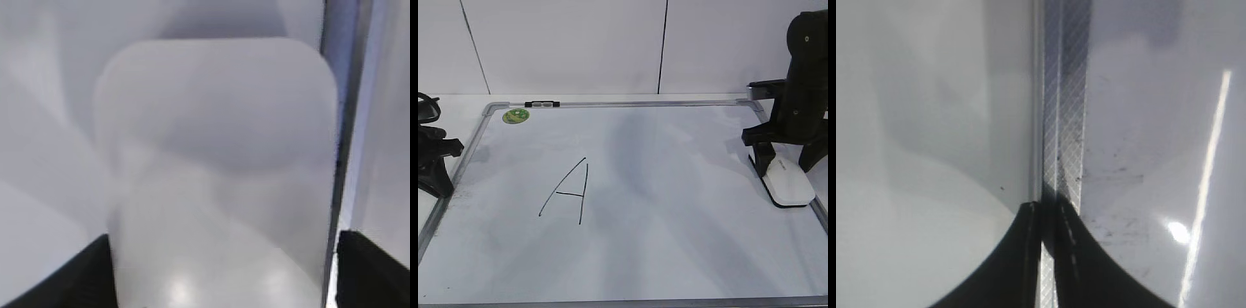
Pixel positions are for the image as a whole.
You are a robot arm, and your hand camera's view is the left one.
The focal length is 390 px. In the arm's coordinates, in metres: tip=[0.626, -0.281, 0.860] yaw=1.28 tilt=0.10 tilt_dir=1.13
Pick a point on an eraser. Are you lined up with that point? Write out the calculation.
Eraser: pixel (218, 198)
Going straight down, the gripper lands at: (228, 256)
Offset right in the picture ≈ -0.002 m
Offset up in the picture ≈ 0.020 m
Picture right, in the arm's axes = (cos(yaw), sin(yaw)) = (cos(1.28), sin(1.28)) = (0.287, 0.958)
Picture up, in the arm's axes = (-sin(yaw), cos(yaw)) = (-0.958, 0.287)
Move = offset right × picture right + offset up × picture up = -0.002 × (0.287, 0.958) + 0.020 × (-0.958, 0.287) = (-0.020, 0.004) m
Goal = tip + move = (0.626, -0.281) + (-0.020, 0.004) = (0.606, -0.277) m
Length of the move = √((-0.020)² + 0.004²) = 0.02040 m
Lined up (within 0.02 m)? 0.02040 ≥ 0.02, so no
